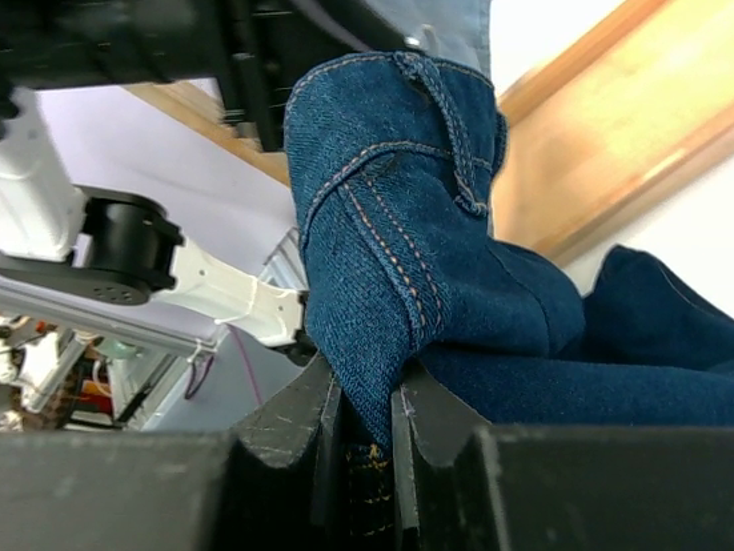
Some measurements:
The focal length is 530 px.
Measured in 3D, the distance from point [365, 361] to the dark denim skirt at pixel [398, 240] is 3.1 centimeters.
Along the camera's viewing axis, point [469, 297] is 13.6 centimeters out.
Comparing point [365, 361] and point [580, 260], the smaller distance from the camera belongs to point [365, 361].
Looking at the dark denim skirt at pixel [398, 240] and point [125, 103], what sits nearer the lens is the dark denim skirt at pixel [398, 240].
In this image, the depth of point [301, 340] is roughly 66.2 centimeters.
Between point [604, 143] and point [402, 163], the object deeper in the scene is point [604, 143].
As the crow flies, point [469, 297] to point [402, 163] is 4.0 centimeters.
A straight line from point [301, 340] to point [125, 103] would be 40.2 centimeters long.
